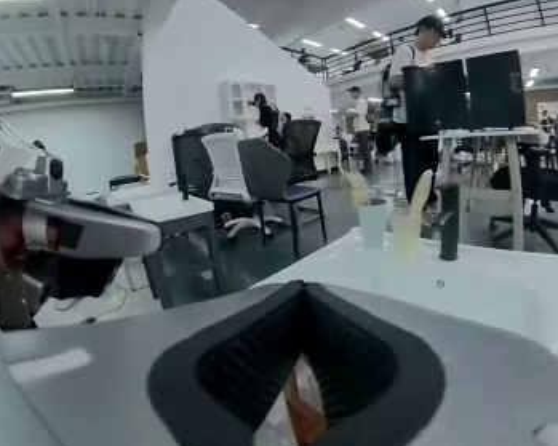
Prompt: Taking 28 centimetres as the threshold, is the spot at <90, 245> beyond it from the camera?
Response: nope

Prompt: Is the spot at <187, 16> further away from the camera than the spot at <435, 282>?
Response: yep

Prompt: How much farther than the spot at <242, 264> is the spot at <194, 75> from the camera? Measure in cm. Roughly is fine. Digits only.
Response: 119

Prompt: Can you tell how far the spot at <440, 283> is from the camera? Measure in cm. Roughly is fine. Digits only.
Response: 43

